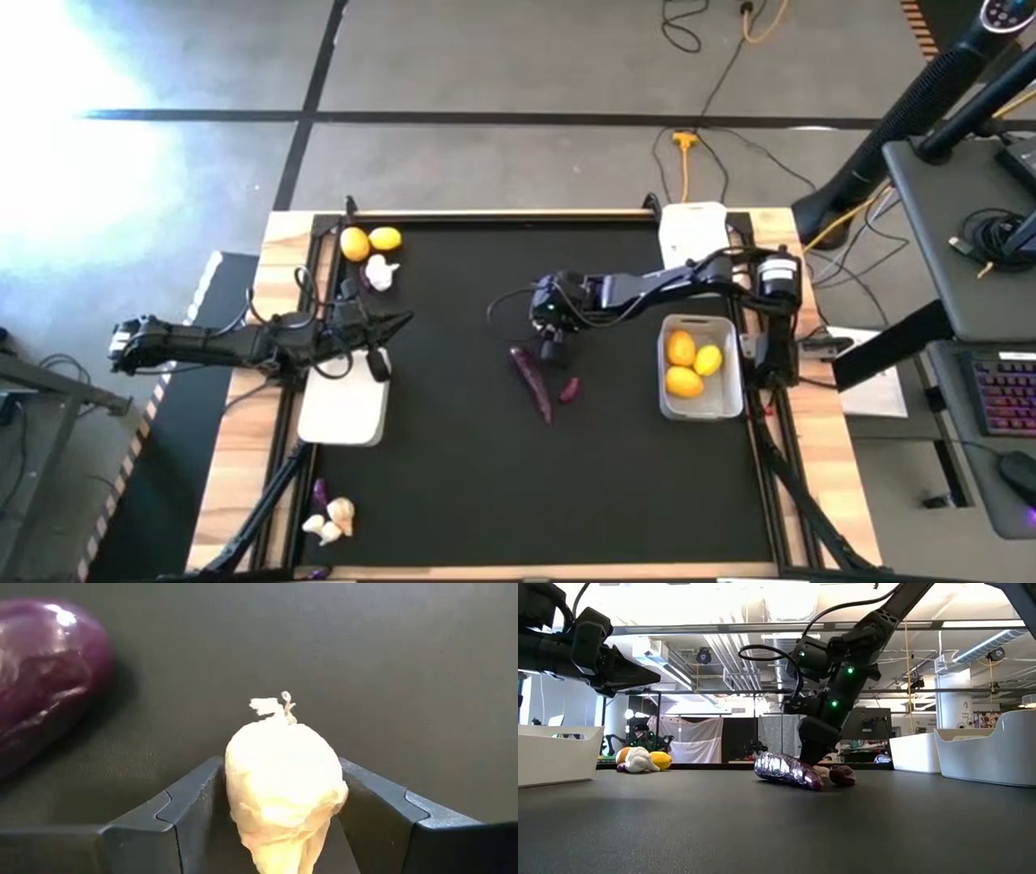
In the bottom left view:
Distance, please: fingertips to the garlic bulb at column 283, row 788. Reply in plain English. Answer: Distance from the claw tips to the garlic bulb at column 283, row 788 is estimated at 2.6cm.
